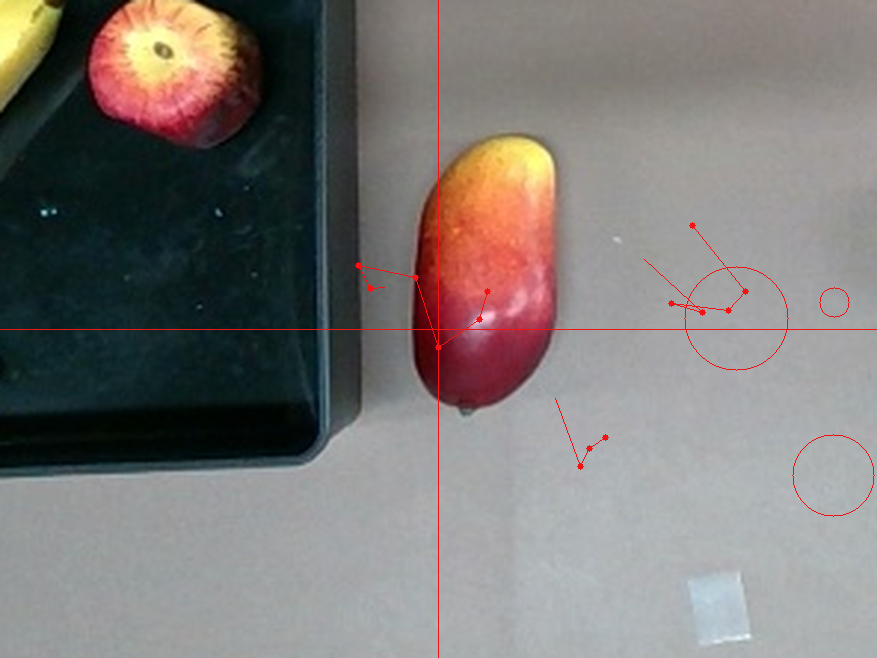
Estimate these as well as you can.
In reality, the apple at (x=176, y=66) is 2.9 inches wide.
